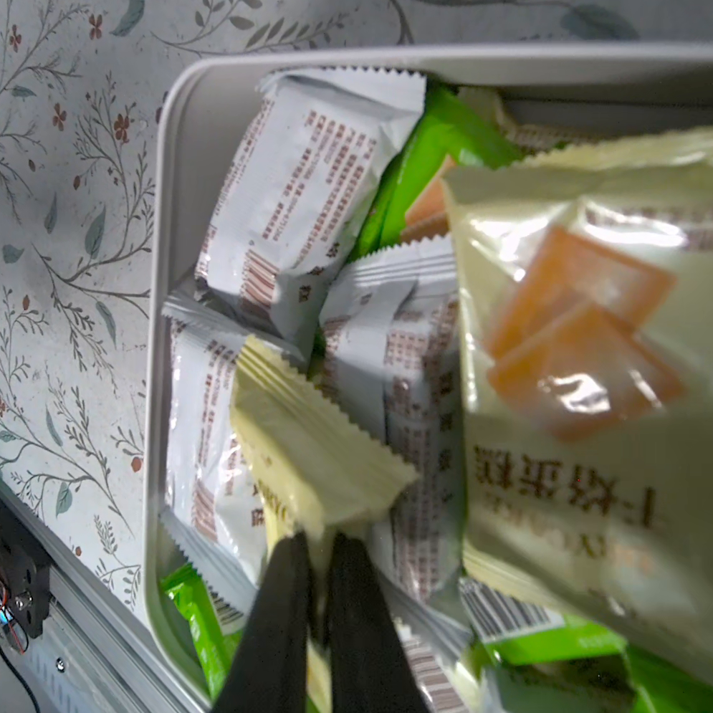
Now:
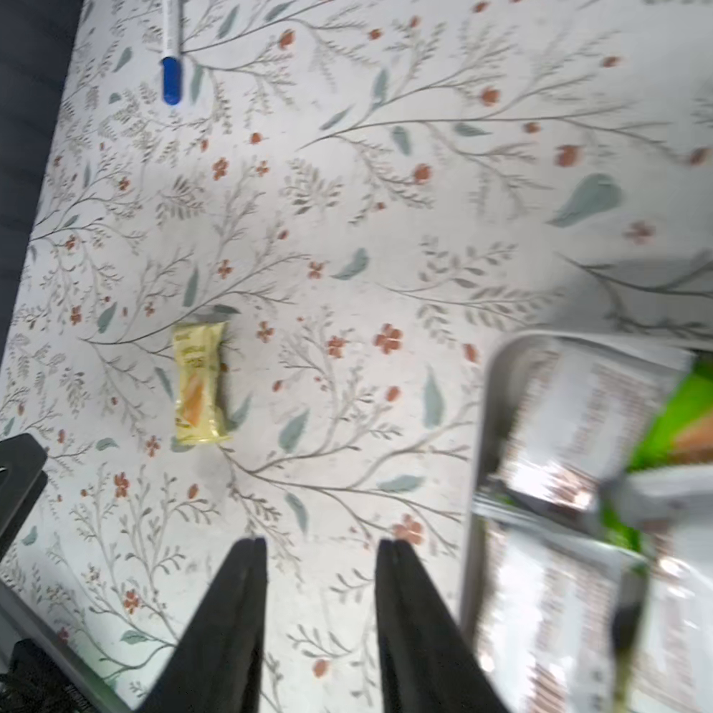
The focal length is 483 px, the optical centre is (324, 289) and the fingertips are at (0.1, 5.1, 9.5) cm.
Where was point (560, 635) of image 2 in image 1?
[212, 447]
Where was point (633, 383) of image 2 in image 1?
[349, 136]
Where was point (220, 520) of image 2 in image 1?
[50, 330]
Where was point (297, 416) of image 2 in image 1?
[96, 217]
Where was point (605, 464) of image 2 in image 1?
[298, 252]
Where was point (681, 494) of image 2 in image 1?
[377, 284]
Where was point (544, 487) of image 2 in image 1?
[236, 284]
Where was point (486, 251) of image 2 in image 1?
out of view
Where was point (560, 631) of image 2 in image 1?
[212, 443]
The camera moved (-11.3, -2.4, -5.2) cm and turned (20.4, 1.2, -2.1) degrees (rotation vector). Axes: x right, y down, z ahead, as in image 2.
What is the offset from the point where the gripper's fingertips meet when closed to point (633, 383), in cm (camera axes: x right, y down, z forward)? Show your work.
Same point in image 1: (349, 136)
Lens distortion: small
With the camera's turn undone = (349, 136) rotated by (-20.4, -1.2, 2.1) degrees = (340, 314)
Parallax in x = 340 - 633 = -293 px
Pixels from centre = 340 - 324 = 16 px
Depth = (focal length · move right - pixels from centre · move ahead) / parallax = (483 · (-11.3) - 16 · (-5.2)) / (-293) = (-5457.9 - (-83.2)) / (-293) = -5374.7 / (-293) = 18.3 cm
Right of the camera ≈ 11.7 cm
Down from the camera ≈ 3.4 cm
Offset = (right, down, depth) - fingertips = (11.7, 3.4, 18.3) - (0.1, 5.1, 9.5) = (11.6, -1.7, 8.8) cm
Between the fingers? no
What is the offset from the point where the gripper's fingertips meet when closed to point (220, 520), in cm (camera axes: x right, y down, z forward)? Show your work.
Same point in image 1: (50, 330)
Lens distortion: small
With the camera's turn undone = (50, 330) rotated by (-20.4, -1.2, 2.1) degrees = (4, 507)
Parallax in x = 4 - 220 = -216 px
Pixels from centre = 4 - 324 = -320 px
Depth = (focal length · move right - pixels from centre · move ahead) / parallax = (483 · (-11.3) - (-320) · (-5.2)) / (-216) = (-5457.9 - 1664) / (-216) = -7121.9 / (-216) = 33.0 cm
Right of the camera ≈ -7.1 cm
Down from the camera ≈ 14.8 cm
Offset = (right, down, depth) - fingertips = (-7.1, 14.8, 33.0) - (0.1, 5.1, 9.5) = (-7.2, 9.7, 23.5) cm
Between the fingers? no
